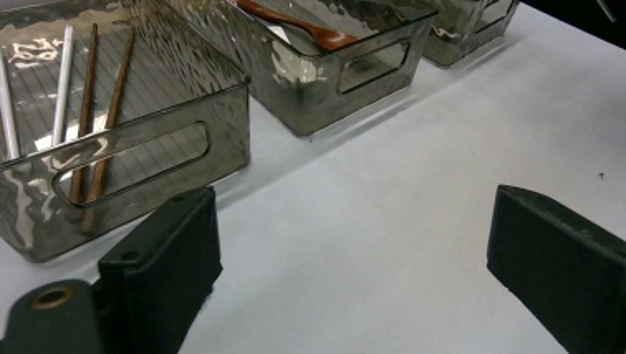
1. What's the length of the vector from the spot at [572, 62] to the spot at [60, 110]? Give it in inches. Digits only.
21.7
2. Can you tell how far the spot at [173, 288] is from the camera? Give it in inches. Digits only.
2.9
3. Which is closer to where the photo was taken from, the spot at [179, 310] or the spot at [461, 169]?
spot at [179, 310]
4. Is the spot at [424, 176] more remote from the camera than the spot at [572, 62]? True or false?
false
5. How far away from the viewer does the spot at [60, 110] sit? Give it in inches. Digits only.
11.5
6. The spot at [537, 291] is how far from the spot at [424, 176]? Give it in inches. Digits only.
8.3
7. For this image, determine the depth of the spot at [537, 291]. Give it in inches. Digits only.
3.2
